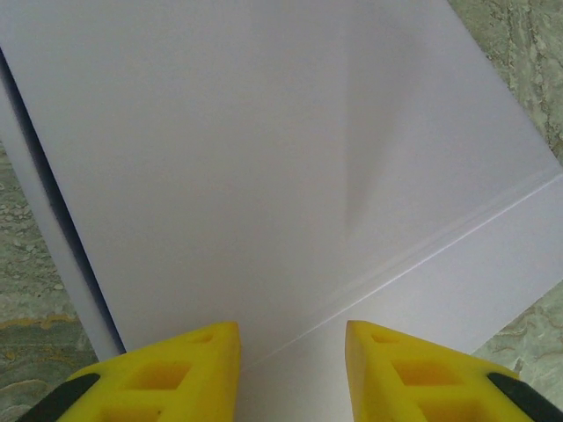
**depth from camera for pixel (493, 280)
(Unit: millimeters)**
approx. 129 mm

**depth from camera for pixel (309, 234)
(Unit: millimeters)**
approx. 115 mm

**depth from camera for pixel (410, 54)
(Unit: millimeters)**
approx. 146 mm

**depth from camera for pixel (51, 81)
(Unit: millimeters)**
approx. 108 mm

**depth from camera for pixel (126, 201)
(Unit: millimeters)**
approx. 104 mm

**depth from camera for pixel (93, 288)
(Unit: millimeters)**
approx. 103 mm

